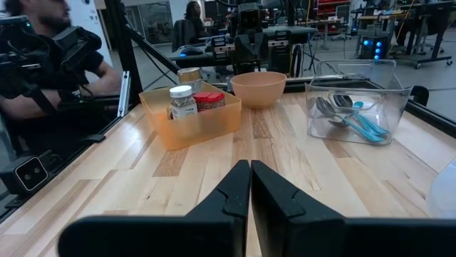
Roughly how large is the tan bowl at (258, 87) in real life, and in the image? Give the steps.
Real size ≈ 13.2 cm
Opposite edges: (233, 89), (283, 89)
Apparent size = 283 - 233 = 50 px
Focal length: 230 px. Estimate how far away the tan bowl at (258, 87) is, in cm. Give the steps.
Distance from the camera = focal length * real size / apparent size = 230 * 13.2 / 50 = 60.7 cm
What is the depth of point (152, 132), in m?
0.556
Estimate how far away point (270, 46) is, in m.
0.549
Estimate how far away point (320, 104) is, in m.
0.438
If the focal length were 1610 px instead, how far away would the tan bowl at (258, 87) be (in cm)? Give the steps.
Distance from the camera = focal length * real size / apparent size = 1610 * 13.2 / 50 = 425.0 cm
